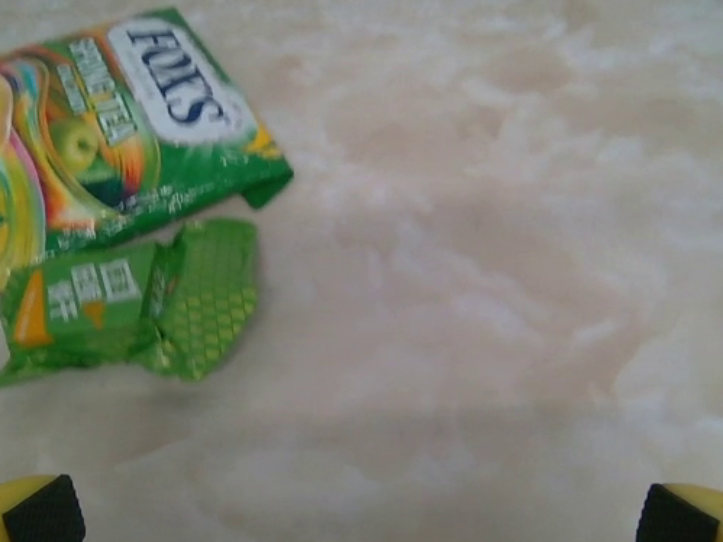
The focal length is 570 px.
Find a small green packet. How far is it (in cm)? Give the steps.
Pixel: (165, 307)
Endpoints: (0, 307), (257, 297)
Apparent size = √((257 − 0)² + (307 − 297)²) = 257 px
Physical size ≈ 7.8 cm
Depth = focal length × physical size / apparent size = 570 × 7.8 / 257 = 17.3 cm
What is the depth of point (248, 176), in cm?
20.2
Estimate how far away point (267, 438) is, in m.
0.157
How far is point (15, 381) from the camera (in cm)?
16.5
